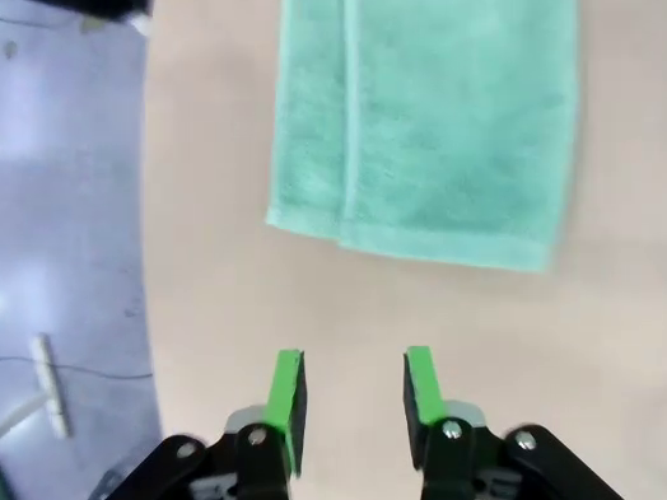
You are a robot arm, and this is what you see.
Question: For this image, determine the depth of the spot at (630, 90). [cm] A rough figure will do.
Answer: about 25cm

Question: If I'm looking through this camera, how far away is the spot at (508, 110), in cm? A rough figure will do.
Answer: about 27cm

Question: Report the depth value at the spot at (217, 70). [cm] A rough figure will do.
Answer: about 30cm

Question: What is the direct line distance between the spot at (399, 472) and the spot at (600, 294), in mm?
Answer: about 215mm

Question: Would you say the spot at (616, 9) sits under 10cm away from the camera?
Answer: no

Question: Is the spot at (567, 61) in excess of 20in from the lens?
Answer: no

